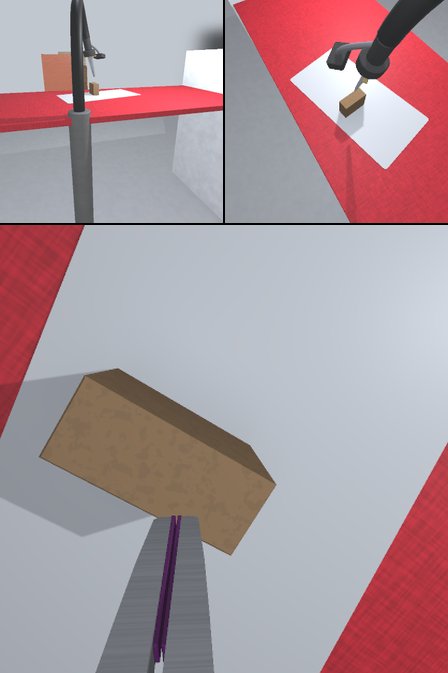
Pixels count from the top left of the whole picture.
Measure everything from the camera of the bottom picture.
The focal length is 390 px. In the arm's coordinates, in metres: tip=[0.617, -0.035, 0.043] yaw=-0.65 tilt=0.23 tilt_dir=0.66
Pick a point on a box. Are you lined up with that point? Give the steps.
Box: at (160, 456)
Going straight down, the gripper lands at: (180, 478)
Offset right in the picture ≈ -0.007 m
Offset up in the picture ≈ 0.009 m
Picture right, in the arm's axes = (cos(yaw), sin(yaw)) = (cos(-0.65), sin(-0.65)) = (0.796, -0.605)
Picture up, in the arm's axes = (-sin(yaw), cos(yaw)) = (0.605, 0.796)
Move = offset right × picture right + offset up × picture up = -0.007 × (0.796, -0.605) + 0.009 × (0.605, 0.796) = (0.000, 0.011) m
New position = tip + move = (0.617, -0.035) + (0.000, 0.011) = (0.617, -0.024) m
Distance to move = √(0.000² + 0.011²) = 0.011 m
Lined up (within 0.02 m)? 0.011 < 0.02, so yes
